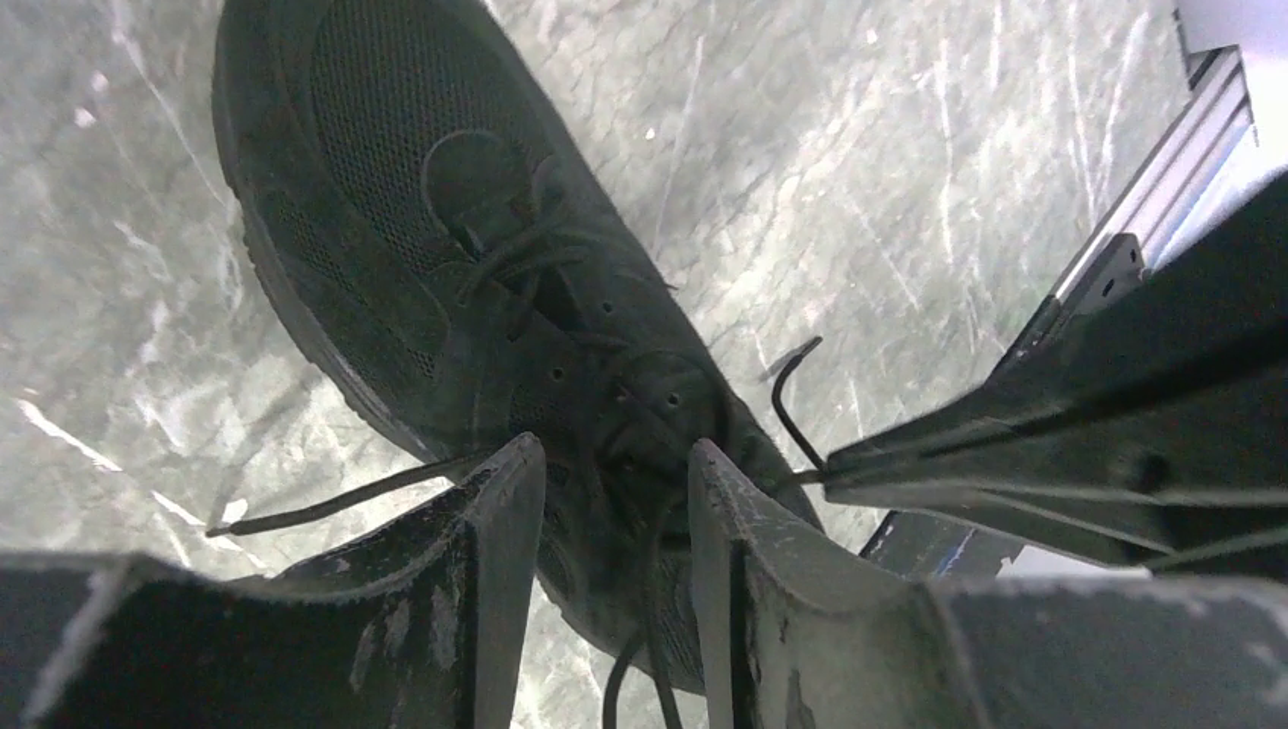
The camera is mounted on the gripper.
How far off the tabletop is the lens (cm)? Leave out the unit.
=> 23.9
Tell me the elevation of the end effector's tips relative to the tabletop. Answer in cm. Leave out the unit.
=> 11.1
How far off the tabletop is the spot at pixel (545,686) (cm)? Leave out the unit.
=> 0.0
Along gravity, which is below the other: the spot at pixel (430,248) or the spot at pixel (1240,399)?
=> spot at pixel (430,248)
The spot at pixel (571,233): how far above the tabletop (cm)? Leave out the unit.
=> 7.3
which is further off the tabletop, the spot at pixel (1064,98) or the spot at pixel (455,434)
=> spot at pixel (455,434)
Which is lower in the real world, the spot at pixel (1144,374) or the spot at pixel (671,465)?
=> spot at pixel (671,465)
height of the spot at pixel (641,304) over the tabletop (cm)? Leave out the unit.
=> 7.8
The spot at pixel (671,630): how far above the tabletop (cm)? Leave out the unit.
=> 8.9
